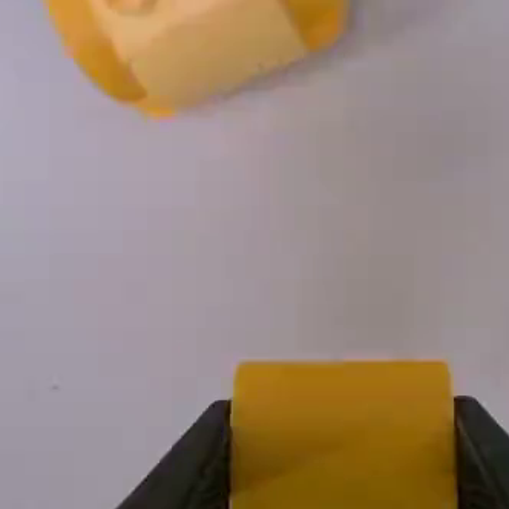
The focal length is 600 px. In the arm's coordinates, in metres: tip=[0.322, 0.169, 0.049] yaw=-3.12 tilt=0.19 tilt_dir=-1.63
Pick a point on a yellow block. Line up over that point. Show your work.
Yellow block: at (344, 472)
Going straight down, the gripper lands at: (349, 432)
Gap right in the picture ≈ -0.001 m
Gap up in the picture ≈ 0.002 m
Picture right, in the arm's axes = (cos(yaw), sin(yaw)) = (cos(-3.12), sin(-3.12)) = (-1.000, -0.022)
Picture up, in the arm's axes = (-sin(yaw), cos(yaw)) = (0.022, -1.000)
Move = gap right · picture right + gap up · picture up = -0.001 · (-1.000, -0.022) + 0.002 · (0.022, -1.000) = (0.001, -0.002) m
Target = tip + move = (0.322, 0.169) + (0.001, -0.002) = (0.323, 0.167) m
Length of the move = √(0.001² + (-0.002)²) = 0.002 m
Already lined up (within 0.02 m)? 0.002 < 0.02, so yes
